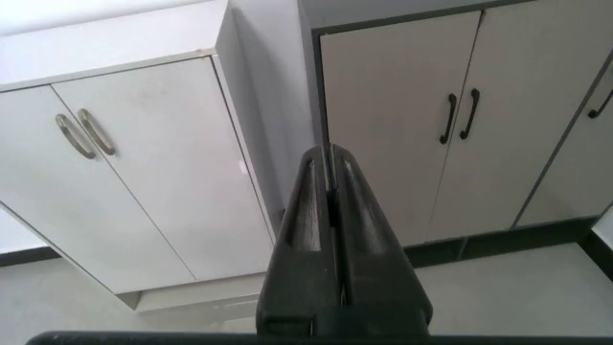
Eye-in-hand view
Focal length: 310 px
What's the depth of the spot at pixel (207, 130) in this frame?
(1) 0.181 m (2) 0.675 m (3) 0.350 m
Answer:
2
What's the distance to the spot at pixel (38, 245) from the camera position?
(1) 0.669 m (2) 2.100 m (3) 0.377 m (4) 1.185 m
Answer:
4
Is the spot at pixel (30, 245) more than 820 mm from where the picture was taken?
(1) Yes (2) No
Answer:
1
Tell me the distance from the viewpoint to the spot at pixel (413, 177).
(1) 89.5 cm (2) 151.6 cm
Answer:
1
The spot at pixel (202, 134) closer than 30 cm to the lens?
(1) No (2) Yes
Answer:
1
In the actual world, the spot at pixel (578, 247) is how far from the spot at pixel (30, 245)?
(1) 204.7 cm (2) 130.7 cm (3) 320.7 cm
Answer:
1
